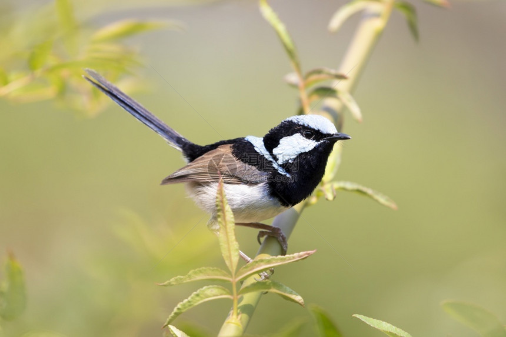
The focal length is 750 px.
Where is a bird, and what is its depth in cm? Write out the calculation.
Position in the image: (245, 163)
Opposite edges: (83, 76), (318, 182)
Apparent span = sqrt((318 - 83)**2 + (182 - 76)**2) = 258 px
Real span ~ 11.6 cm
Distance = focal length * real span / apparent span = 750 * 11.6 / 258 = 33.7 cm
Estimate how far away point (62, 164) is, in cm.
37.8
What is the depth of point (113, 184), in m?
0.370
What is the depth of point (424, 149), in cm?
41.3
